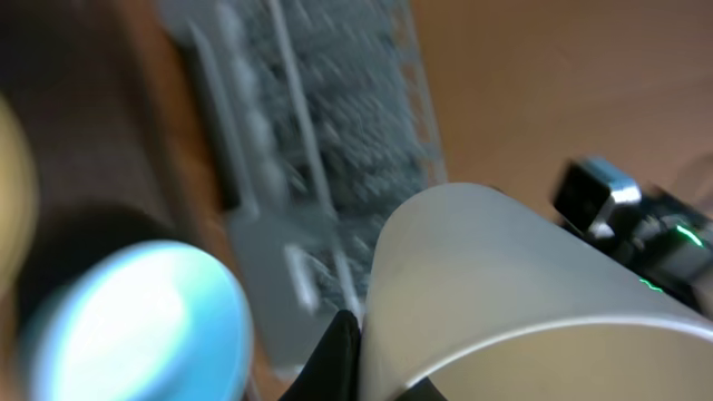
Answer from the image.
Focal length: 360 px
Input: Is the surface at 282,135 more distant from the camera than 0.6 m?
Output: no
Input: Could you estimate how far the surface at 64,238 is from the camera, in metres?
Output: 0.201 m
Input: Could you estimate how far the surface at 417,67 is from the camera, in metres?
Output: 0.720 m
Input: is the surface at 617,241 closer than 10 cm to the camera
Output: no
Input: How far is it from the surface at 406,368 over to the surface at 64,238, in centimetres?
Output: 22.4 cm
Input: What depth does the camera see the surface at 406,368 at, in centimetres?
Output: 6.1 cm
